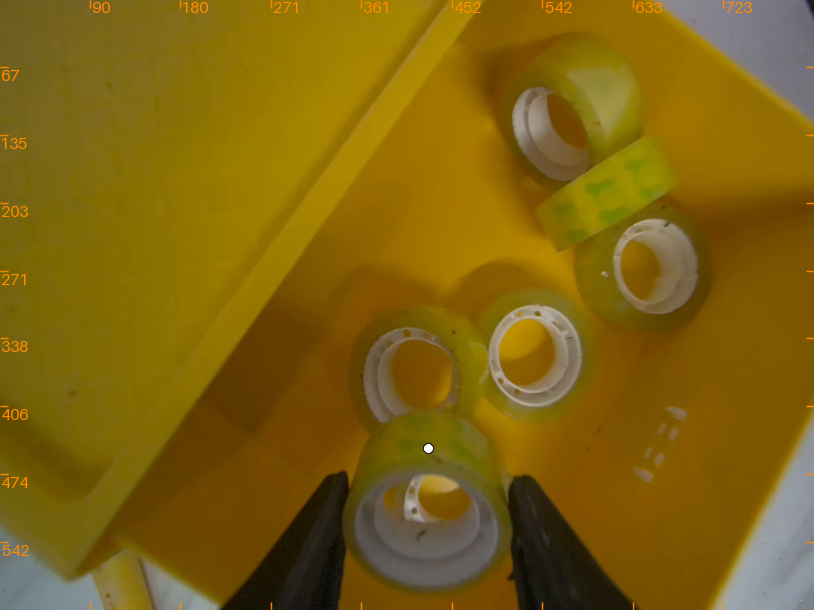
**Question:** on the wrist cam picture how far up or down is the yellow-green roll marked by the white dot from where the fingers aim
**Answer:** 21 millimetres up

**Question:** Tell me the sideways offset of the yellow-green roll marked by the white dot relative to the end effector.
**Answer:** 1 millimetre to the left

